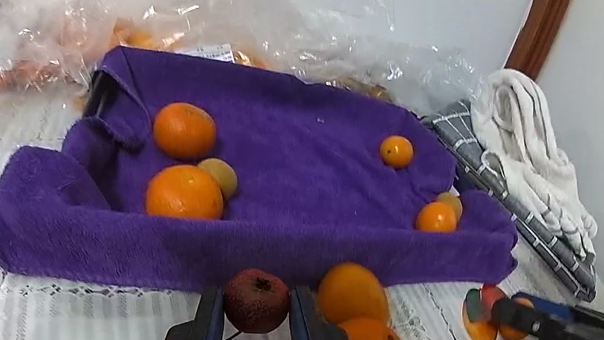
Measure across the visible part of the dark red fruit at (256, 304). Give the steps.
Real size ≈ 2.3 cm
Opposite edges: (256, 269), (256, 334)
Apparent size = 334 - 269 = 65 px
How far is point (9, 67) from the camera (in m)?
0.213
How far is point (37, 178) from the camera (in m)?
0.126
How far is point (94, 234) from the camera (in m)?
0.129
